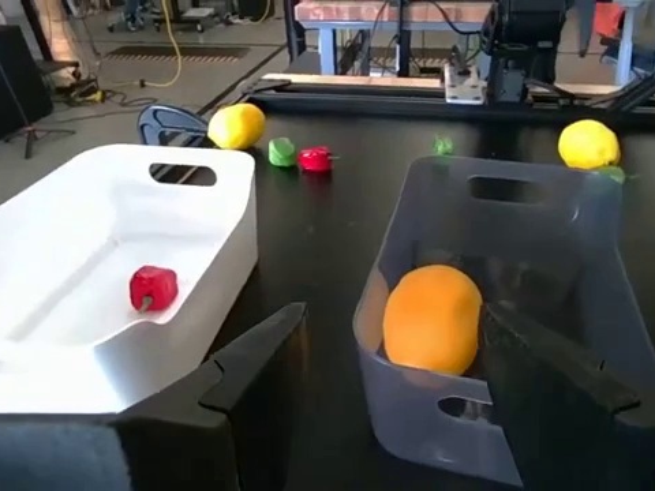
Question: how far apart the white basket at pixel (82, 273) and point (384, 206)
Answer: 25.6 cm

Question: how far away is point (244, 379) from point (313, 168)
Answer: 42.2 cm

Question: What is the depth value of the white basket at pixel (82, 273)?
Answer: 34.8 cm

Question: Now find how far point (333, 468) is from point (66, 360).
Answer: 13.3 cm

Question: Estimate the distance between the camera and point (384, 206).
Answer: 41.6 cm

